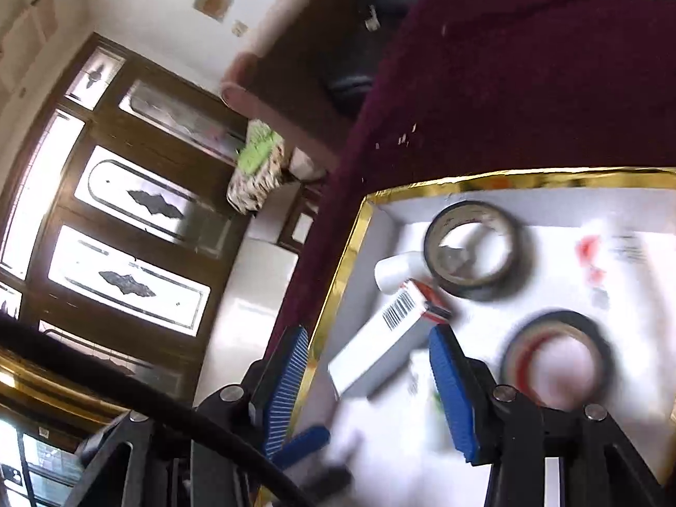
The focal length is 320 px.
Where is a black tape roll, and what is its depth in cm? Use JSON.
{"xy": [487, 286], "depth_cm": 17.0}
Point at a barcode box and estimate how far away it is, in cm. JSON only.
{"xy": [398, 328], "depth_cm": 18.7}
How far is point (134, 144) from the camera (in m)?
2.15
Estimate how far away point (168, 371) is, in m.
2.43
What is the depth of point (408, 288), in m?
0.19
